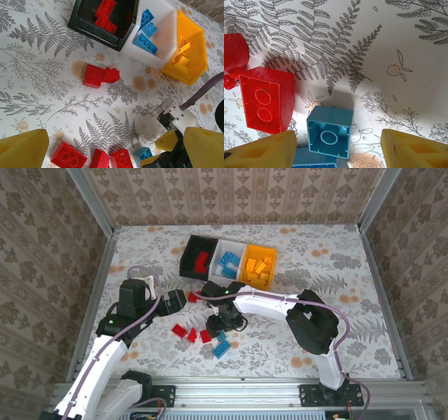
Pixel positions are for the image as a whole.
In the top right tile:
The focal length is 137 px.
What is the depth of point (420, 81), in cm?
9.2
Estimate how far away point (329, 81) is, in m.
0.106
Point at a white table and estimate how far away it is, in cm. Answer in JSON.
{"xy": [381, 35], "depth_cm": 8.7}
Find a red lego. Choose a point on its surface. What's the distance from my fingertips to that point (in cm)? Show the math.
Where the fingertips would meet: at (338, 135), depth ≈ 9.3 cm
Red lego: at (266, 105), depth ≈ 10.0 cm
Ahead = object depth - fingertip depth = 10.0 - 9.3 = 0.7 cm
Right of the fingertips ≈ -5.4 cm
Down from the fingertips ≈ -2.0 cm
Total distance = sqrt(ahead^2 + right^2 + down^2) = sqrt(0.7^2 + (-5.4)^2 + (-2.0)^2) = 5.8 cm
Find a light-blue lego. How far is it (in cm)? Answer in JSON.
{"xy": [330, 136], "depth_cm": 10.3}
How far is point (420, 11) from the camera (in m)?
0.078
